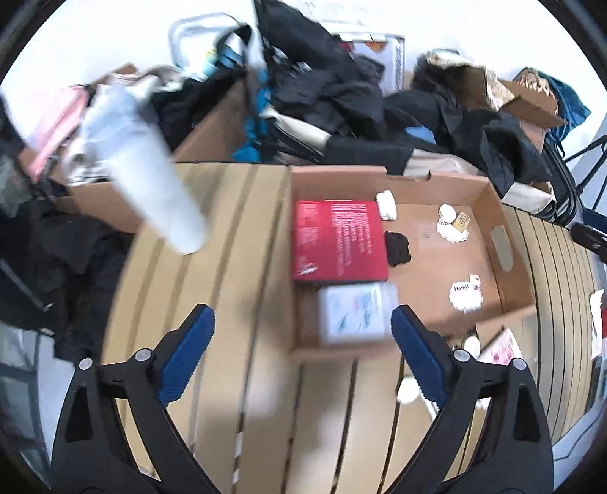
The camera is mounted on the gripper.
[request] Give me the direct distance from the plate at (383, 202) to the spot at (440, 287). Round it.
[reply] not found
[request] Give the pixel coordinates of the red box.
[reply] (337, 240)
